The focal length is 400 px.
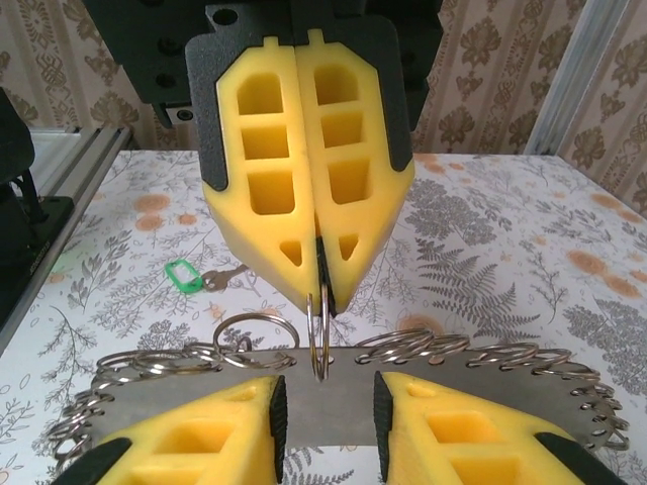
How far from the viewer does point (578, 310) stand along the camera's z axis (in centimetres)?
37.3

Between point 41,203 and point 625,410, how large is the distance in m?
0.57

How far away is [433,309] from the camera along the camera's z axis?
35.7 cm

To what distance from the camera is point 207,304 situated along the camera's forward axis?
0.34 metres

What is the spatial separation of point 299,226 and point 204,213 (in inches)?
14.95

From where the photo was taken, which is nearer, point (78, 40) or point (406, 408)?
point (406, 408)

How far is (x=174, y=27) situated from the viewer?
0.357 feet

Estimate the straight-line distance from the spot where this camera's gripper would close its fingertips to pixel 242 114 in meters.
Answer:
0.07

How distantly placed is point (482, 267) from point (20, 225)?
0.44 m

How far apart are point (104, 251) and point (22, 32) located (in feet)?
1.21

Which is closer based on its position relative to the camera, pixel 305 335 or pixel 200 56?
pixel 200 56

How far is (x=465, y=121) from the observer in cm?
70.4

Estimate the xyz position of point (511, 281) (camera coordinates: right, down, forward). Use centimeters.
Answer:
(18.7, 4.0, 39.9)

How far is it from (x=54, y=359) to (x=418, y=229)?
0.36 m

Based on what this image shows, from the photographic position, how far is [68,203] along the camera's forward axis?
16.69 inches

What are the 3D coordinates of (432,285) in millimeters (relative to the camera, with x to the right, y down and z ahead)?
(103, 42, 384)

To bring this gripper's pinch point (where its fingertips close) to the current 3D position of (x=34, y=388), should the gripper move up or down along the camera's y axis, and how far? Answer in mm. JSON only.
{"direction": "down", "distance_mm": 64}

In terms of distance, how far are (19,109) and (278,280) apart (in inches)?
26.76

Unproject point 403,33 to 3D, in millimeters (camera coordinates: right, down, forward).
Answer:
(26, -69, 129)

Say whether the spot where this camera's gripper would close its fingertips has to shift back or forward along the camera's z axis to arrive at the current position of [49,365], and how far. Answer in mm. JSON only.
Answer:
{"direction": "forward", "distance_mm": 187}

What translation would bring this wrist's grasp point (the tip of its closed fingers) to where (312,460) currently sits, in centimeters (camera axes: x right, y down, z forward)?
(-1.0, 10.0, 15.1)

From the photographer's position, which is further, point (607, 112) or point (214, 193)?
point (607, 112)

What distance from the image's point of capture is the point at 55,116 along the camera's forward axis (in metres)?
0.59

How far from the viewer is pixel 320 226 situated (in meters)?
0.09

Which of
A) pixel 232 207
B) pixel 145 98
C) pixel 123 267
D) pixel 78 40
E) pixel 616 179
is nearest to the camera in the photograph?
pixel 232 207

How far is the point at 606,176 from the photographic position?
634 mm

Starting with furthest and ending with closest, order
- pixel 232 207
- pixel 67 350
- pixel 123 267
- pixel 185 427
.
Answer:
pixel 123 267 → pixel 67 350 → pixel 232 207 → pixel 185 427
